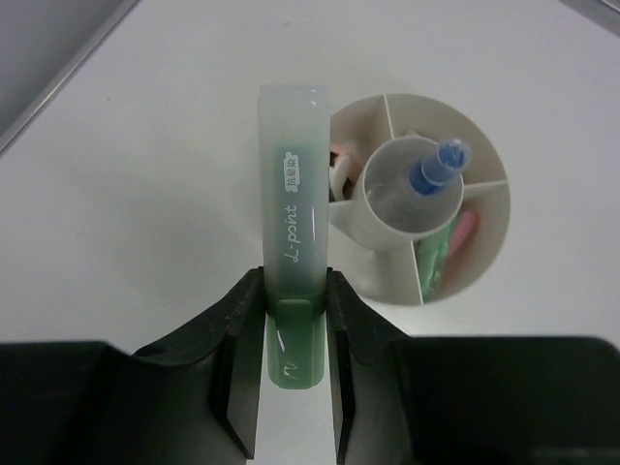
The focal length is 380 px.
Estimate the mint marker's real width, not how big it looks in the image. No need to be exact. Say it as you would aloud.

Twenty-three millimetres.

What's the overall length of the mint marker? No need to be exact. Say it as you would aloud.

One hundred eleven millimetres.

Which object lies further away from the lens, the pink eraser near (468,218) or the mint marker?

The pink eraser.

